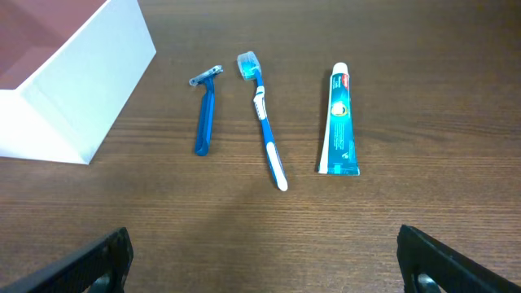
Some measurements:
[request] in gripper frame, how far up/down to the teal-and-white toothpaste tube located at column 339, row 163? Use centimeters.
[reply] down 4.4cm
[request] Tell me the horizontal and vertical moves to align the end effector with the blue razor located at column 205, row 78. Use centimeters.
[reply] left 6.7cm; up 1.1cm
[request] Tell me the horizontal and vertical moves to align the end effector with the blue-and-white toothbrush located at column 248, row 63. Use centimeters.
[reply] left 1.4cm; up 2.7cm
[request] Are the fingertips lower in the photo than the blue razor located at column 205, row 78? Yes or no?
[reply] yes
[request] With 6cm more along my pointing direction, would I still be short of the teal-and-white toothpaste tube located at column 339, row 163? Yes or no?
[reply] yes
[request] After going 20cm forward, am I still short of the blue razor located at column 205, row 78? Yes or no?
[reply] yes
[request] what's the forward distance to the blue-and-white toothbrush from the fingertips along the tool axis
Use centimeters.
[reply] about 26.9cm
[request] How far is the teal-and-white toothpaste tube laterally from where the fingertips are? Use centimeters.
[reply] right 7.3cm
